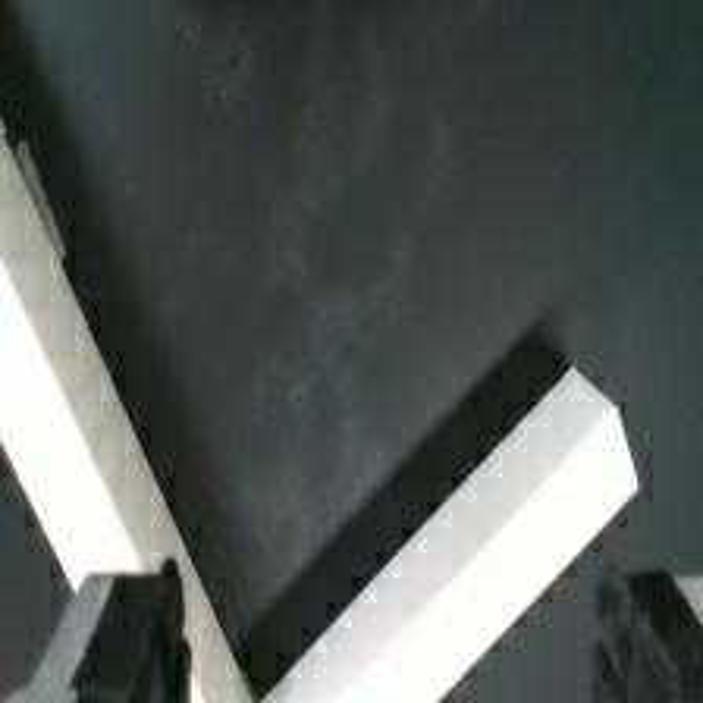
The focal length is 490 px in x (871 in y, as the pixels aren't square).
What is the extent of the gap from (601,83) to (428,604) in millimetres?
125

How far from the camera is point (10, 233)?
0.150 m

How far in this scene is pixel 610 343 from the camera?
0.199m

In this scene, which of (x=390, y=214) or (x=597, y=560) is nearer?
(x=390, y=214)

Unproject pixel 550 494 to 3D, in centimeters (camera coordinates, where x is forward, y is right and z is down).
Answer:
(17.3, 6.8, 2.9)

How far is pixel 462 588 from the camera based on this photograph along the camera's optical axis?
172mm

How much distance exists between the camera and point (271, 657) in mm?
199

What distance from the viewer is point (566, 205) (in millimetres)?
190

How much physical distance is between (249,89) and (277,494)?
0.085 m

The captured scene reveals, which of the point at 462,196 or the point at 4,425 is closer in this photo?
the point at 4,425

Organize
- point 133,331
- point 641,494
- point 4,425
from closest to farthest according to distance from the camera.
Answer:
point 4,425, point 133,331, point 641,494

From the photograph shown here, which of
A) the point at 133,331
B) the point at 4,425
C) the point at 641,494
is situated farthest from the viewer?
the point at 641,494

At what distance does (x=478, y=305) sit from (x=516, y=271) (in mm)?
16

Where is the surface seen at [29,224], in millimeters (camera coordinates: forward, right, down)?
(159, -105, -22)

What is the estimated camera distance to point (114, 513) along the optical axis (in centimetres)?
15.7

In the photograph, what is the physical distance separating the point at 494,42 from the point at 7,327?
0.166 metres

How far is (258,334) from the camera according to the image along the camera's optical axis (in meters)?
0.182

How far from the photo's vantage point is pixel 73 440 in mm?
152

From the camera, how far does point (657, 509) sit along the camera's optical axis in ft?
0.696

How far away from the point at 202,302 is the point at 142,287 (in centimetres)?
2.0

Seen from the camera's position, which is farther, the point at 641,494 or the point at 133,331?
the point at 641,494

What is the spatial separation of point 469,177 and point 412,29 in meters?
0.036

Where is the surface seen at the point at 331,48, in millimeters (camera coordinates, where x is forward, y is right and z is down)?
(172, -9, -58)
